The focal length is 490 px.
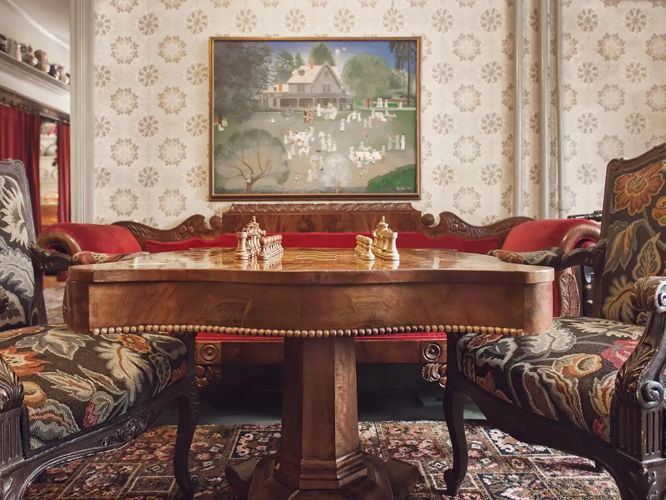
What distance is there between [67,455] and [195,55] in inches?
114

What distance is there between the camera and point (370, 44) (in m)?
3.33

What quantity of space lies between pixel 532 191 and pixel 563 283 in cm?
125

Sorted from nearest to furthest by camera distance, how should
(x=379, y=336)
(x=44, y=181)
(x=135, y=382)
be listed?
(x=135, y=382) < (x=379, y=336) < (x=44, y=181)

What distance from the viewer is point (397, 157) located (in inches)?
132

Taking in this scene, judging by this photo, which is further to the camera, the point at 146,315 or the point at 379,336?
the point at 379,336

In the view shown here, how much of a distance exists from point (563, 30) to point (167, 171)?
290cm

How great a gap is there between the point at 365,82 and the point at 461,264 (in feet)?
8.06

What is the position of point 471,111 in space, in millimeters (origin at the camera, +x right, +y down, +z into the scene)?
(952, -953, 3374)

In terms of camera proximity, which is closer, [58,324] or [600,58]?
[58,324]

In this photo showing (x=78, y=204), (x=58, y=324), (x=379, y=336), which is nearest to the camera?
(x=58, y=324)

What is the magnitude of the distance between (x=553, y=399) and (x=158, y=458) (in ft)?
5.09

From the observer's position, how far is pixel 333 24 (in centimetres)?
334

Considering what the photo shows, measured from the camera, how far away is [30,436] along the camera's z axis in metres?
0.96

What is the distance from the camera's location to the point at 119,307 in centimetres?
97

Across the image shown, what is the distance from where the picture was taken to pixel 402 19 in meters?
3.34

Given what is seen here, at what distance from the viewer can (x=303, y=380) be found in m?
1.31

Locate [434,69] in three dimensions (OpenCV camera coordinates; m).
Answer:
(0.69, -1.23, 3.36)

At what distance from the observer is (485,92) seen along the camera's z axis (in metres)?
3.37

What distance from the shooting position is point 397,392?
2812mm

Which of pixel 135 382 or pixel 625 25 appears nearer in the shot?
pixel 135 382

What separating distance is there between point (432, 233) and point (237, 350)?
60.9 inches

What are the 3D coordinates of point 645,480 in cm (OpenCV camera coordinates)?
(58, 43, 91)
